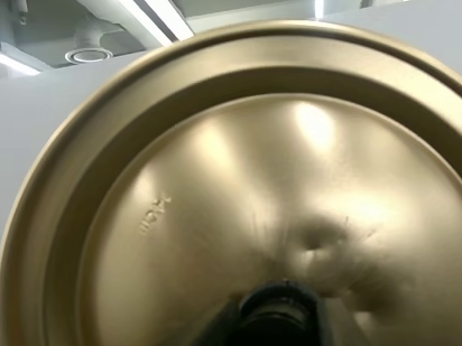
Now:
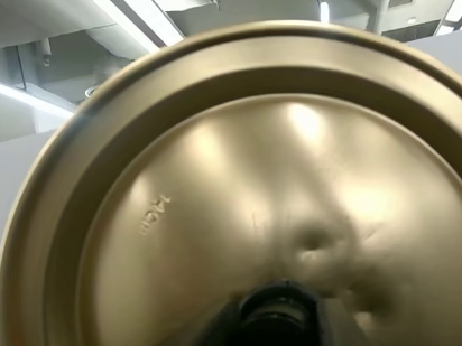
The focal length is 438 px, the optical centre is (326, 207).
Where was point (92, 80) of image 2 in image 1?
[73, 43]
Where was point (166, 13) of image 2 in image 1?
out of view
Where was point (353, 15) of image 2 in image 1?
out of view
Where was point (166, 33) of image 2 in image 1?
out of view
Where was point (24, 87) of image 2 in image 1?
out of view
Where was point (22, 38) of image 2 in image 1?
out of view
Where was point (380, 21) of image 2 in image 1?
out of view
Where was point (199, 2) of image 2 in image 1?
out of view
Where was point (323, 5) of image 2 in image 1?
out of view
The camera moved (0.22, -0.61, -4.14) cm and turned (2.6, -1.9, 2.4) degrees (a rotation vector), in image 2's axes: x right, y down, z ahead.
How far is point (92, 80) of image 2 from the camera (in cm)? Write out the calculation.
Same point in image 1: (73, 43)
Lens distortion: small
With the camera's turn undone = (73, 43) rotated by (-2.6, 1.9, -2.4) degrees = (90, 78)
Shift in x = 90 - 92 = -2 px, too small to triangulate
Estimated depth: about 322.4 cm
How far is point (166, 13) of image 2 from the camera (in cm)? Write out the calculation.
Same point in image 1: out of view, so can't triangulate
Estimated depth: about 240.1 cm
